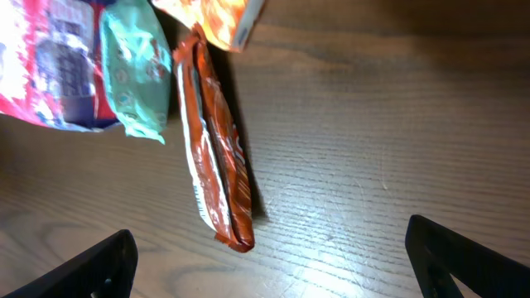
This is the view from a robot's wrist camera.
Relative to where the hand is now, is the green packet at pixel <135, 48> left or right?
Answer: left
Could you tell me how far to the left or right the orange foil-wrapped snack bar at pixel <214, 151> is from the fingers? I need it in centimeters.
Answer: left: 3.6 centimeters
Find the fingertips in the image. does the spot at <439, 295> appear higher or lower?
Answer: lower
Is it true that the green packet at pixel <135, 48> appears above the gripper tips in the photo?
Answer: yes
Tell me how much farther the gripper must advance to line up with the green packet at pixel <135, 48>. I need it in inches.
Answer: roughly 5.5 inches
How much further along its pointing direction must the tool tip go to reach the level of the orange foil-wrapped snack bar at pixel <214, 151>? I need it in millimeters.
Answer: roughly 107 millimeters
